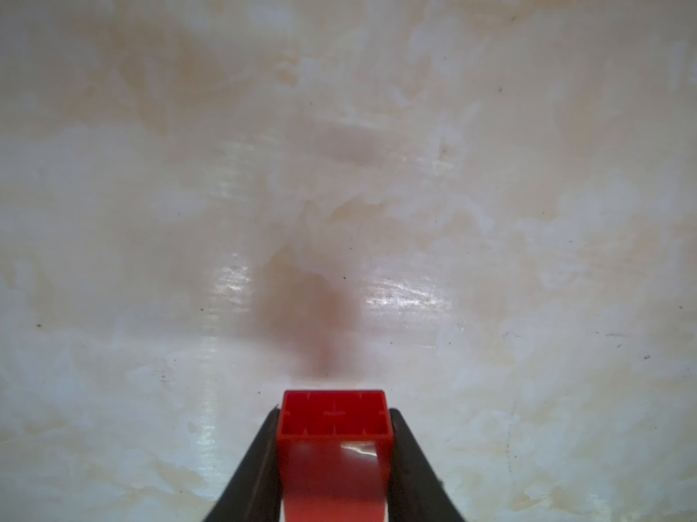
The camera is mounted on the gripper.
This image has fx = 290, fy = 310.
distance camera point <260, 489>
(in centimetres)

6.5cm

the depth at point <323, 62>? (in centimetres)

9.1cm

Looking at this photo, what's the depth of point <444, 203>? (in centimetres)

11.1cm

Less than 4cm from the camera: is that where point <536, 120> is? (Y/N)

N

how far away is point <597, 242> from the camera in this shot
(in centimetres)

12.5cm

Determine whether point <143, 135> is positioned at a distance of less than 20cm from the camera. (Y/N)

Y

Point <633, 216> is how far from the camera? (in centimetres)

12.3cm

